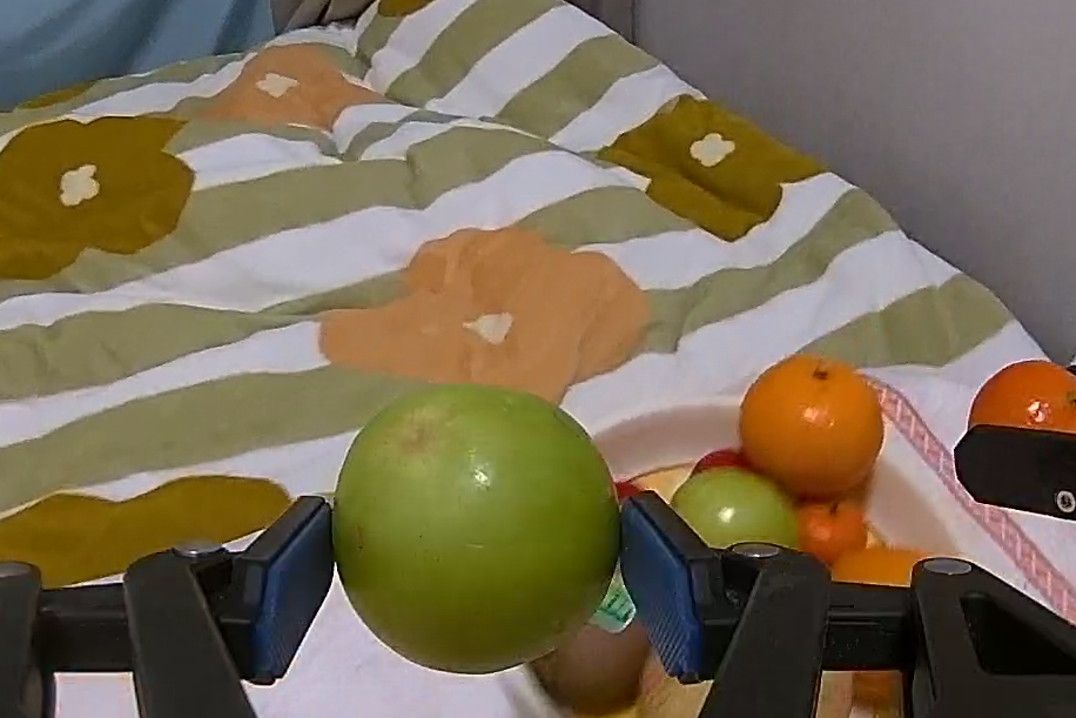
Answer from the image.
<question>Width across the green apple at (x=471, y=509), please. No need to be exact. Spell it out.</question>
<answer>Five centimetres</answer>
